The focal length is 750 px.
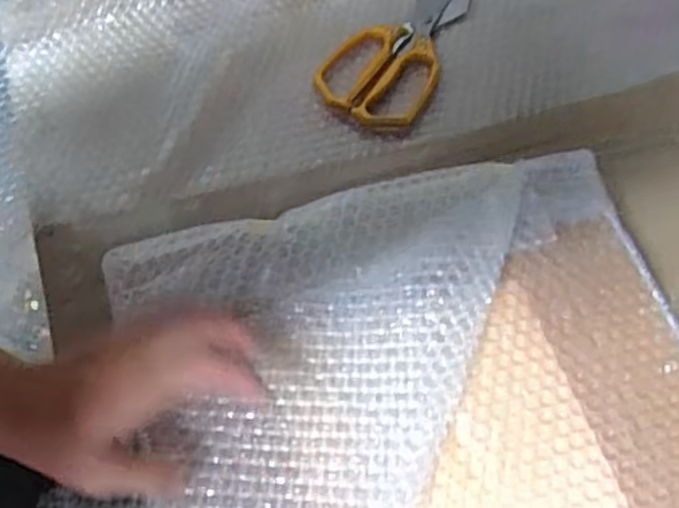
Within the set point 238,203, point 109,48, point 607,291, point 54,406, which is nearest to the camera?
point 54,406

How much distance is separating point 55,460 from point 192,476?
0.099 metres

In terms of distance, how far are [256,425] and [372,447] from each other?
7.2 cm

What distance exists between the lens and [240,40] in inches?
26.75

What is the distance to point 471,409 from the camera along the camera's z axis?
1.618 feet

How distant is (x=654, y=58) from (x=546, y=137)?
0.455ft

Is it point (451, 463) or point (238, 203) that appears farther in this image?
point (238, 203)

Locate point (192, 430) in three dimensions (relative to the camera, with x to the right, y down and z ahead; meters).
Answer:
(-0.092, 0.111, 0.465)

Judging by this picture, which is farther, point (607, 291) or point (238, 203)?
point (238, 203)

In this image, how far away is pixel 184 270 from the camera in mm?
527

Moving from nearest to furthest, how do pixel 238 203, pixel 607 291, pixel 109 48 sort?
pixel 607 291, pixel 238 203, pixel 109 48

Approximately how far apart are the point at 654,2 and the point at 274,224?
16.50 inches

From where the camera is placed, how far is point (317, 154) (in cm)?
63.1

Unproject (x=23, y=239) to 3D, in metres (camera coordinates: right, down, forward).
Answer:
(-0.642, -0.030, 1.468)

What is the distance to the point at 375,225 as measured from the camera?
0.541 meters

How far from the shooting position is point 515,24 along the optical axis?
0.702 m

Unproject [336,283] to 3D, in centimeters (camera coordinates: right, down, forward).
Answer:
(-0.3, 2.0, 51.7)

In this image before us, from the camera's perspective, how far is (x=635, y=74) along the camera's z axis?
2.268ft

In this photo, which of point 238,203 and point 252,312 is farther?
point 238,203

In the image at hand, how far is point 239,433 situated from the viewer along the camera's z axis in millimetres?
463

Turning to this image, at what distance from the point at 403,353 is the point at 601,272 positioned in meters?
0.167

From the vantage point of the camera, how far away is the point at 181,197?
0.609 meters

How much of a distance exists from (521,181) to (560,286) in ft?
0.276
